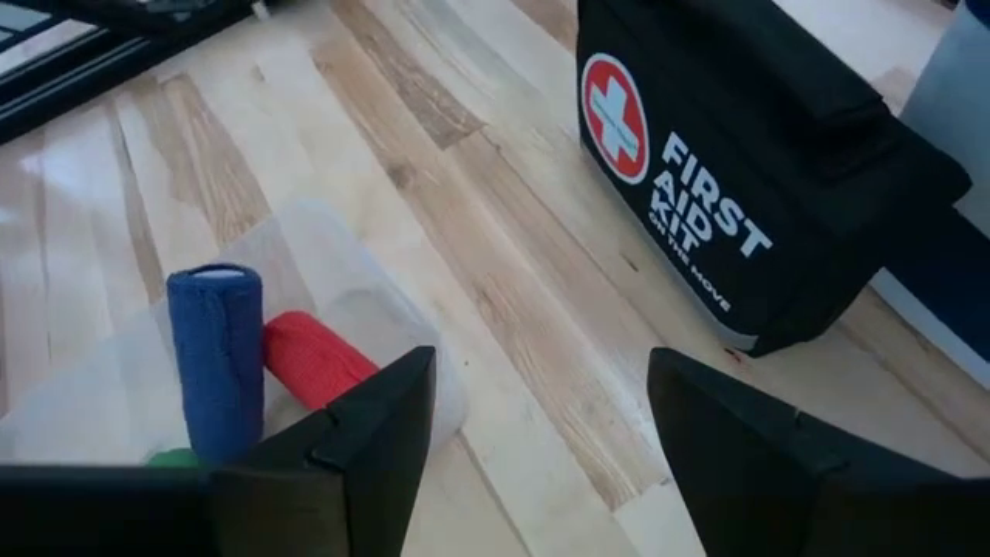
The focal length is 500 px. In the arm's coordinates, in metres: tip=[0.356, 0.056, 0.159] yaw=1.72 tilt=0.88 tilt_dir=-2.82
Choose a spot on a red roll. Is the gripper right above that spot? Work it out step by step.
Red roll: pixel (314, 362)
Where the gripper would land: (582, 475)
Offset right in the picture: about -0.133 m
Offset up in the picture: about 0.052 m
Picture right, in the arm's axes = (cos(yaw), sin(yaw)) = (cos(1.72), sin(1.72)) = (-0.149, 0.989)
Picture up, in the arm's axes = (-sin(yaw), cos(yaw)) = (-0.989, -0.149)
Move = offset right * picture right + offset up * picture up = -0.133 * (-0.149, 0.989) + 0.052 * (-0.989, -0.149) = (-0.032, -0.139) m
Target = tip + move = (0.356, 0.056) + (-0.032, -0.139) = (0.324, -0.083) m
Distance to move = sqrt((-0.032)^2 + (-0.139)^2) = 0.143 m
Lined up (within 0.02 m)? 0.143 >= 0.02, so no
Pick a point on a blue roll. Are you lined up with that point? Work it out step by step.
Blue roll: pixel (214, 291)
Where the gripper would land: (582, 475)
Offset right in the picture: about -0.160 m
Offset up in the picture: about 0.072 m
Picture right, in the arm's axes = (cos(yaw), sin(yaw)) = (cos(1.72), sin(1.72)) = (-0.149, 0.989)
Picture up, in the arm's axes = (-sin(yaw), cos(yaw)) = (-0.989, -0.149)
Move = offset right * picture right + offset up * picture up = -0.160 * (-0.149, 0.989) + 0.072 * (-0.989, -0.149) = (-0.047, -0.169) m
Target = tip + move = (0.356, 0.056) + (-0.047, -0.169) = (0.309, -0.113) m
Distance to move = sqrt((-0.047)^2 + (-0.169)^2) = 0.175 m
Lined up (within 0.02 m)? 0.175 >= 0.02, so no
